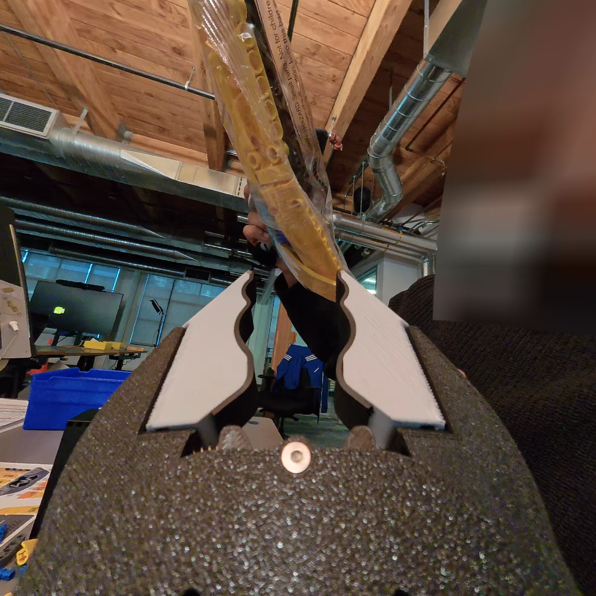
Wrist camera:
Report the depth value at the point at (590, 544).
0.16 meters
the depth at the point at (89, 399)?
0.52 meters
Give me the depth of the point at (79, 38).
2.24 meters
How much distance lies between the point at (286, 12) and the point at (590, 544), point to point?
2.96 meters
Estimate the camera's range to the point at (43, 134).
2.27 meters
